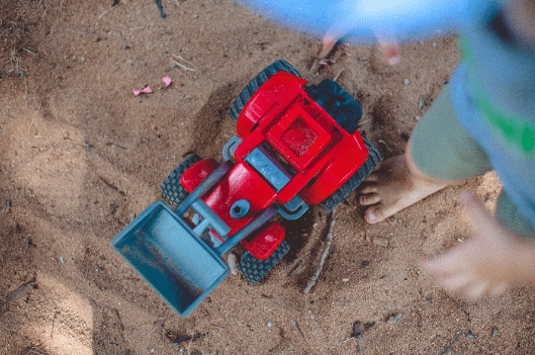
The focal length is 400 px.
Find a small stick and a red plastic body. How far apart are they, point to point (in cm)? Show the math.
Small stick: pixel (322, 255), depth ≈ 57.0 cm
Red plastic body: pixel (292, 147), depth ≈ 45.3 cm
Gap in the image plane ≈ 15.4 cm
Depth gap = 57.0 − 45.3 = 11.7 cm
Distance = √(gap in the image plane² + depth gap²) = √(15.4² + 11.7²) = 19.3 cm
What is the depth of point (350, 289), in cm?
56.8
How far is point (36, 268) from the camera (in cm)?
57.7
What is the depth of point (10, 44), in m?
0.59
